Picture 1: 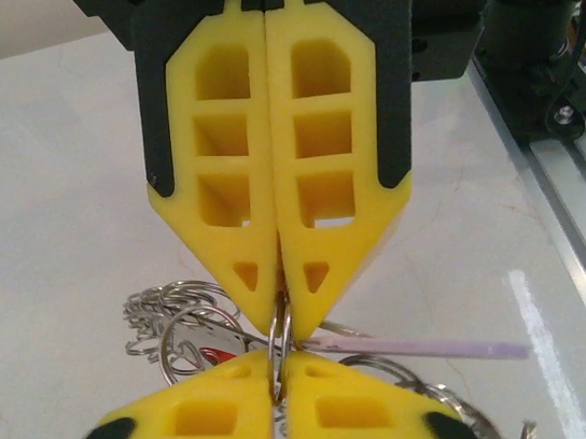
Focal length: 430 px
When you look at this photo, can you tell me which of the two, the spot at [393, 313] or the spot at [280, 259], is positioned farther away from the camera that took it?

the spot at [393, 313]

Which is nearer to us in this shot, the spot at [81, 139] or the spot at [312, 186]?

the spot at [312, 186]

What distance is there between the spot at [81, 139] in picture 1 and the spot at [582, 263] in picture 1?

about 0.472 metres

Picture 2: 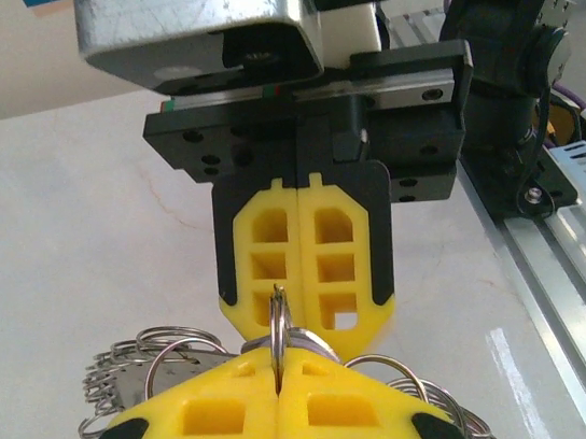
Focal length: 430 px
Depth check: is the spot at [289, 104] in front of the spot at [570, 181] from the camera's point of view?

yes

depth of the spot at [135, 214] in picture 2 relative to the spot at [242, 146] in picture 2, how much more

about 0.301 metres

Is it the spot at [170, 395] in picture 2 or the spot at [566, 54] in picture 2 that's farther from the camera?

the spot at [566, 54] in picture 2

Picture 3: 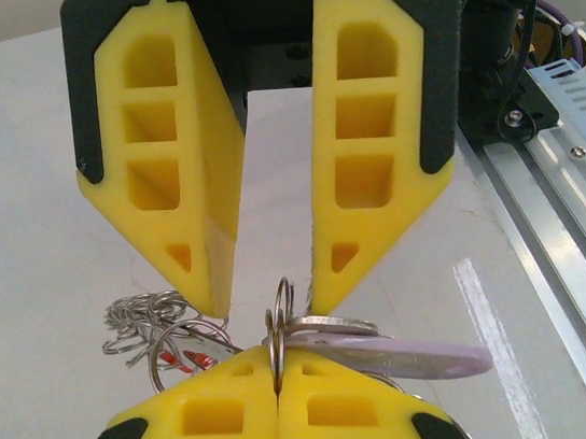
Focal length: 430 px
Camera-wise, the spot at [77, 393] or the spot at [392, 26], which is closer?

the spot at [392, 26]

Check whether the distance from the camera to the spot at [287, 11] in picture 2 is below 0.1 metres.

yes

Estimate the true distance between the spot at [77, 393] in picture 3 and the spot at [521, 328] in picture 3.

about 0.283 metres

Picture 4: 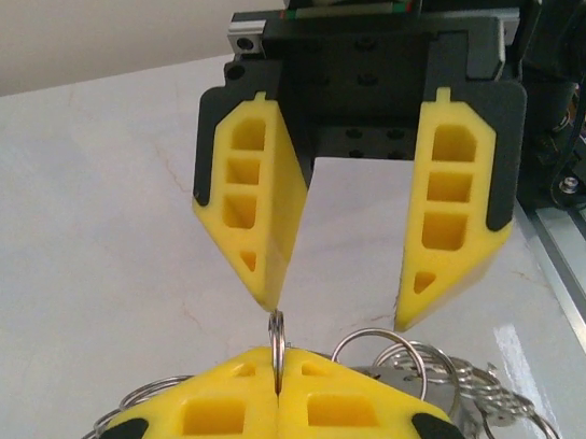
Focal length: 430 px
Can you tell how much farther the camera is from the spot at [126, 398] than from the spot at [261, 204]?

about 0.150 metres

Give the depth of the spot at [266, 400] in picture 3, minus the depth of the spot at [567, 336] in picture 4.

-0.210 metres

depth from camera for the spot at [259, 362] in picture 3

about 0.083 metres

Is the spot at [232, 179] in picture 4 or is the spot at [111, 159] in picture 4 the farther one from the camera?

the spot at [111, 159] in picture 4

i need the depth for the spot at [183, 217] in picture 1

about 0.086 metres

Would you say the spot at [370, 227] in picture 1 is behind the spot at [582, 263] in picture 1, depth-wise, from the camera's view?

no

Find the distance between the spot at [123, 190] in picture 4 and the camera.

about 0.439 metres

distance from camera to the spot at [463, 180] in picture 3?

about 0.326 metres

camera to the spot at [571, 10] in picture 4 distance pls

about 0.285 metres

